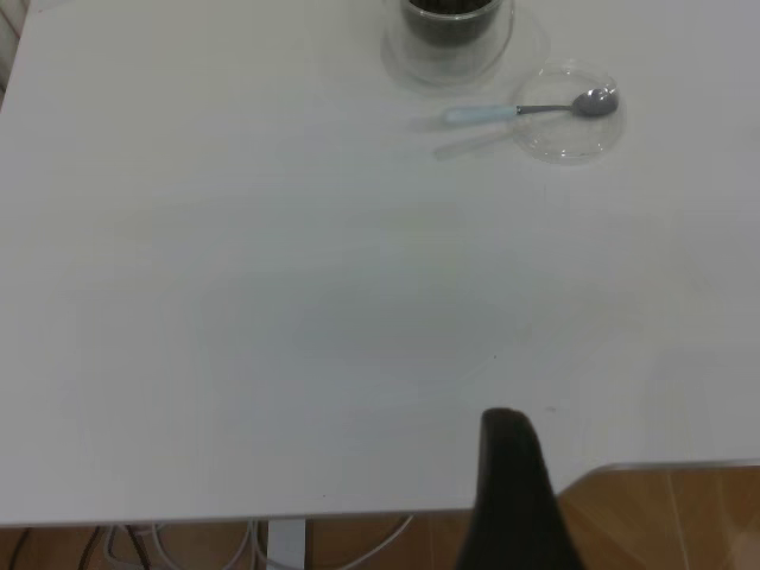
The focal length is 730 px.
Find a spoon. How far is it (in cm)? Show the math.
Position in the image: (600, 101)
Edge pixels: (447, 123), (618, 100)
Apparent span = sqrt((618 - 447)^2 + (123 - 100)^2) = 173 px
True span ≈ 13.2 cm
Distance from the camera = focal length * true span / apparent span = 730 * 13.2 / 173 = 55.7 cm
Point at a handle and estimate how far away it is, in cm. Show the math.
Position in the image: (460, 115)
Edge pixels: (443, 117), (518, 113)
Apparent span = sqrt((518 - 443)^2 + (117 - 113)^2) = 75 px
True span ≈ 5.8 cm
Distance from the camera = focal length * true span / apparent span = 730 * 5.8 / 75 = 56.5 cm
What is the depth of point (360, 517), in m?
0.45
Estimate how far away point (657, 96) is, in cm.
57.4
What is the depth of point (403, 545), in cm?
116.3
